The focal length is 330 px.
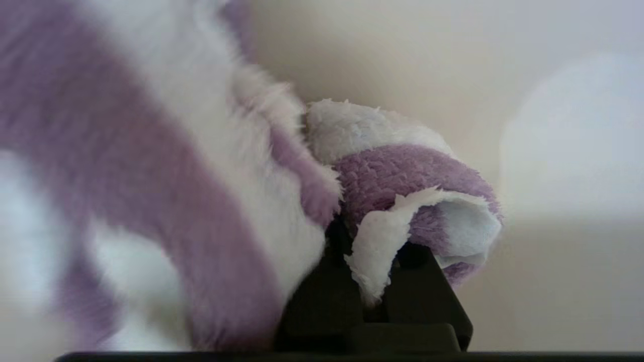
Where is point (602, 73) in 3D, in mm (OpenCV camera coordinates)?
(122, -49, 141)

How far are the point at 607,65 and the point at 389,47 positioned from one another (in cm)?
9.8

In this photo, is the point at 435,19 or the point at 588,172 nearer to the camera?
the point at 435,19

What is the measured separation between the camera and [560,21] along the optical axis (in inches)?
5.09

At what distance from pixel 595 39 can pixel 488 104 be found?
0.160 feet

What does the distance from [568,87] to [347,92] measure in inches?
3.90

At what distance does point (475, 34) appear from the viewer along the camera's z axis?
0.127 meters

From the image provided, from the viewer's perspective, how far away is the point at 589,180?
0.161 metres

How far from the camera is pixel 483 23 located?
125mm

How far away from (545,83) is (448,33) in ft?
0.171

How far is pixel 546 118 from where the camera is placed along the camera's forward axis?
0.485 ft

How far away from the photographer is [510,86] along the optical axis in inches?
5.46

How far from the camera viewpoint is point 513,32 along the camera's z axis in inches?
5.07

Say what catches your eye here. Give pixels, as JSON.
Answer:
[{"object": "towel", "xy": [166, 201]}]

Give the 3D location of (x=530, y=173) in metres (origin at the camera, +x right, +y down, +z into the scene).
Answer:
(0.101, -0.006, 0.158)

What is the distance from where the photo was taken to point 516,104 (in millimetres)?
143

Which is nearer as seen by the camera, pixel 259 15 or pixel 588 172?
pixel 259 15
